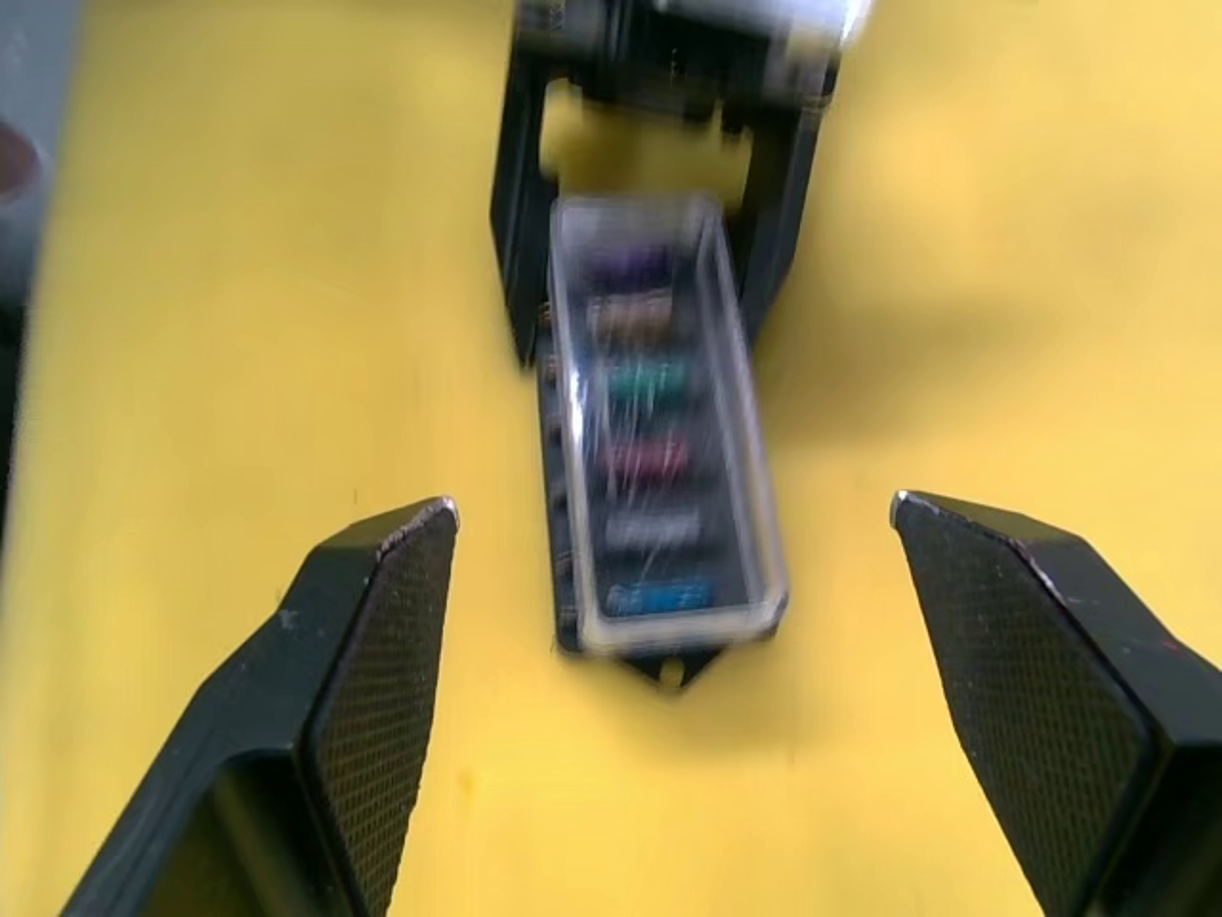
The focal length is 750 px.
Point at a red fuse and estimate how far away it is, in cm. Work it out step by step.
Location: (652, 459)
Edge pixels: (604, 462), (689, 458)
Size in pixels = √((689 - 604)² + (462 - 458)²) = 85 px
True size ≈ 1.9 cm
Depth = focal length × true size / size in pixels = 750 × 1.9 / 85 = 16.8 cm
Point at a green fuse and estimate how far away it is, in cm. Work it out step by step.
Location: (646, 381)
Edge pixels: (608, 382), (688, 382)
Size in pixels = 688 - 608 = 80 px
True size ≈ 1.8 cm
Depth = focal length × true size / size in pixels = 750 × 1.8 / 80 = 16.9 cm
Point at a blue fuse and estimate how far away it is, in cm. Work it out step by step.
Location: (684, 593)
Edge pixels: (608, 602), (711, 592)
Size in pixels = √((711 - 608)² + (602 - 592)²) = 103 px
True size ≈ 2.2 cm
Depth = focal length × true size / size in pixels = 750 × 2.2 / 103 = 16.0 cm
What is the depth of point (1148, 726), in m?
0.058
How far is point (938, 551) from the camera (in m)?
0.093
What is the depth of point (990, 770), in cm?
8.1
